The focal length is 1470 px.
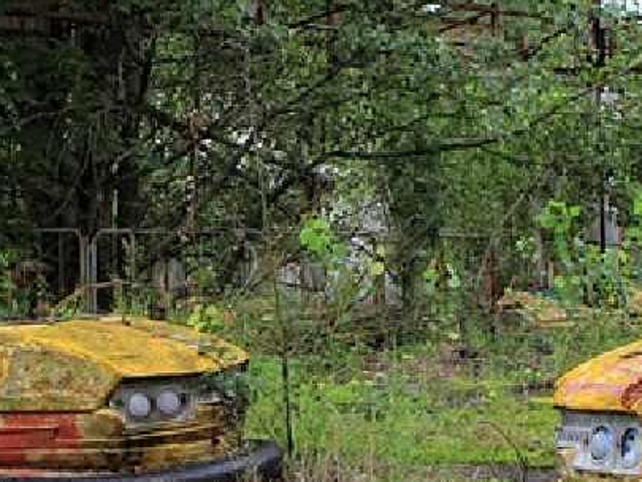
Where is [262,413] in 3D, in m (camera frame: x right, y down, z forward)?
(-0.24, 0.70, 6.02)

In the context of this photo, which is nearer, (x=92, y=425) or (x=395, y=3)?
(x=92, y=425)

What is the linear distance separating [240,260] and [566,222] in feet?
7.23

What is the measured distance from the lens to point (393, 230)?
10276mm

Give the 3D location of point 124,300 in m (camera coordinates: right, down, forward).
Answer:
(-1.05, 0.32, 7.94)

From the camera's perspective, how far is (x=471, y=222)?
10.9 metres

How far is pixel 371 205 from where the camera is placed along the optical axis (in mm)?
10417

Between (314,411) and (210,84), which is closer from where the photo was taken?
(314,411)

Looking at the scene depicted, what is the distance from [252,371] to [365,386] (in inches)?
23.3

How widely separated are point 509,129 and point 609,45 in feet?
7.05

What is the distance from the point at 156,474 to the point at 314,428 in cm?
118

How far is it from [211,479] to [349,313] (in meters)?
2.23

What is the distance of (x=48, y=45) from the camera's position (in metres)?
8.50

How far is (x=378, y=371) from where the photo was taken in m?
7.97

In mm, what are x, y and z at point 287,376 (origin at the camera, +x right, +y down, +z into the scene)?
(-124, 510, 5534)

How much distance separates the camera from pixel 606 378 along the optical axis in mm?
3764

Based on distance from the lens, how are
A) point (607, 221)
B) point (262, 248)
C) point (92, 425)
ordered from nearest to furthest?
1. point (92, 425)
2. point (262, 248)
3. point (607, 221)

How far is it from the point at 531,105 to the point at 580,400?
223 inches

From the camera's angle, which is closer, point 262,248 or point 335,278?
point 335,278

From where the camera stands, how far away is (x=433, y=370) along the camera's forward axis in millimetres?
8229

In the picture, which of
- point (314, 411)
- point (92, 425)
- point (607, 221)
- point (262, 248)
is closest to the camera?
point (92, 425)

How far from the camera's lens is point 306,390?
248 inches

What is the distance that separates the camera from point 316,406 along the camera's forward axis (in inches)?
241
